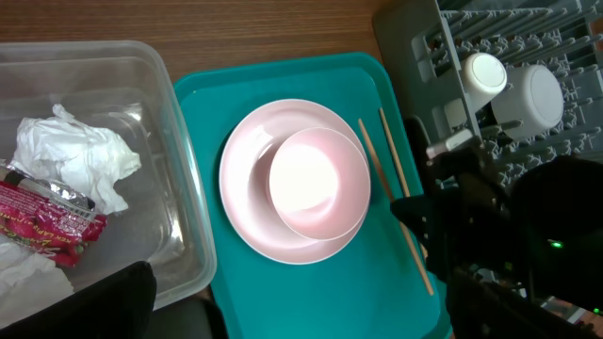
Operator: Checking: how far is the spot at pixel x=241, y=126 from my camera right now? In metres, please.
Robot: It's about 0.331 metres away.
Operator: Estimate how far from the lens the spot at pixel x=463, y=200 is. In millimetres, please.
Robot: The camera is 278 millimetres from the spot at pixel x=463, y=200.
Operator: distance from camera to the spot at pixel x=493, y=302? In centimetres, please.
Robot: I'd estimate 7.3 centimetres.
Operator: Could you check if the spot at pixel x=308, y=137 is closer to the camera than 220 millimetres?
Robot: No.
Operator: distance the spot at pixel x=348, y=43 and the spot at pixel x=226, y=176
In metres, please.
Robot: Roughly 0.258 metres in a straight line.
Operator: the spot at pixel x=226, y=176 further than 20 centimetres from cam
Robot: Yes.
